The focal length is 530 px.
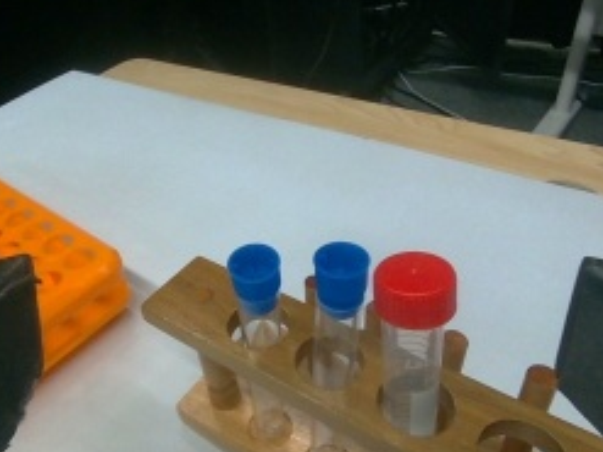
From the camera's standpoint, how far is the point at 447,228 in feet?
1.175

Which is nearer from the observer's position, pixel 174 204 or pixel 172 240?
pixel 172 240

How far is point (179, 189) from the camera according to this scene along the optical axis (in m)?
0.415

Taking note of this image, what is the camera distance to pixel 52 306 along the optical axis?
10.06 inches

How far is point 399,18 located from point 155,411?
188.5 cm

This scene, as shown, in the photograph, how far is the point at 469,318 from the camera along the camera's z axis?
29.8 centimetres

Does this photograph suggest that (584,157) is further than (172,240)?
Yes

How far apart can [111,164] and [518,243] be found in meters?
0.325

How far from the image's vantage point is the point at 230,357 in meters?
0.180

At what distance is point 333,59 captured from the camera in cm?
165.8

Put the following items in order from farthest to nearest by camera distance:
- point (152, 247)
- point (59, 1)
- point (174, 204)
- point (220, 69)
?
point (220, 69), point (59, 1), point (174, 204), point (152, 247)

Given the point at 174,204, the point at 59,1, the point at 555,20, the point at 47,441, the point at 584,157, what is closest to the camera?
the point at 47,441

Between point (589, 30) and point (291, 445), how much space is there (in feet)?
5.306

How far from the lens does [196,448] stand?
243mm

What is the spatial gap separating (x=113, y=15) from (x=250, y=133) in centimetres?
123.3

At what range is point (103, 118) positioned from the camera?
524mm

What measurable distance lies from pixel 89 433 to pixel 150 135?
1.004 ft

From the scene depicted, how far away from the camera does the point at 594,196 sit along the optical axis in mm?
375

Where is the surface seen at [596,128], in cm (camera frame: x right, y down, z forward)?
(84.7, -28.1, 164.2)

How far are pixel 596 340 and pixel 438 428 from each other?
94 millimetres

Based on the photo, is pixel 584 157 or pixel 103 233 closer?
pixel 103 233

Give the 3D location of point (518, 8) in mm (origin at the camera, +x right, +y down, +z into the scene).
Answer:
(769, -777, 2018)

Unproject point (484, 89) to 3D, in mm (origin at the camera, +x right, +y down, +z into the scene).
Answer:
(614, -463, 1896)
